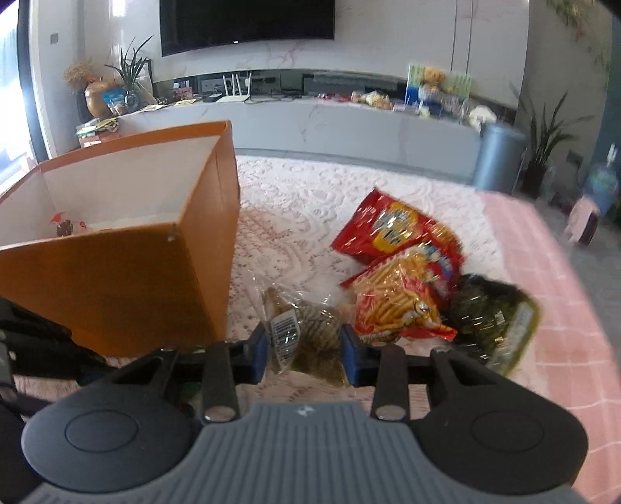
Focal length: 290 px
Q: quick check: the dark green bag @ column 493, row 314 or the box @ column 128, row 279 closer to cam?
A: Closer: the box
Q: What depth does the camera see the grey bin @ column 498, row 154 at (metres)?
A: Somewhere near 1.117 m.
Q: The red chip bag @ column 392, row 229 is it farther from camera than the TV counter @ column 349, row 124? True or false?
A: false
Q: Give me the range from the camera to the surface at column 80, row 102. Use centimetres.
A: Roughly 166.2 cm from the viewpoint.
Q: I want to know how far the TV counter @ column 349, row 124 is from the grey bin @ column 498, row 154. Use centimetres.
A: Roughly 80.0 cm in a straight line.
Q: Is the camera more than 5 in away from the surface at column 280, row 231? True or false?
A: true
